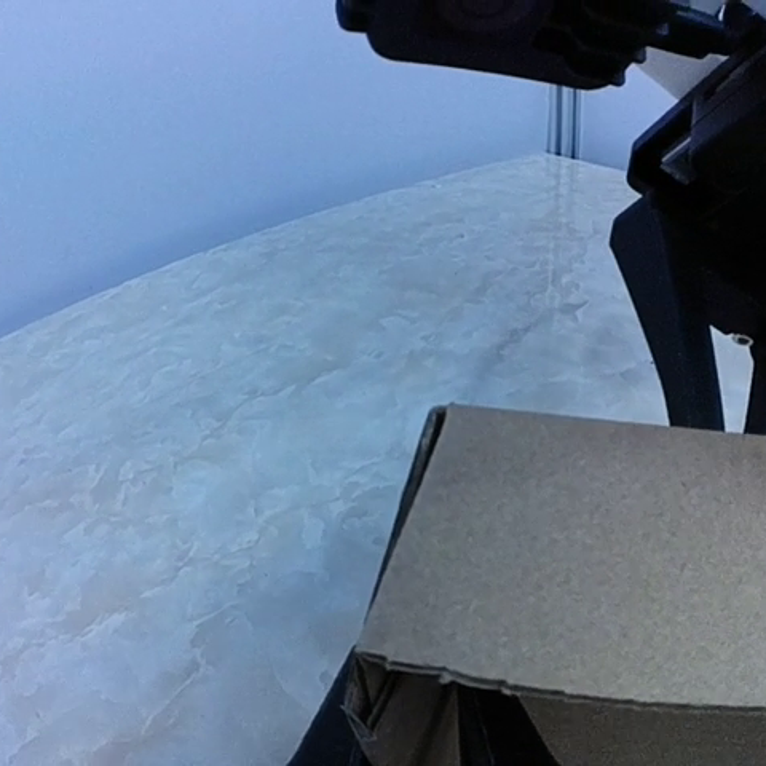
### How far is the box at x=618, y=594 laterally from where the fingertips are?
2.4 cm right

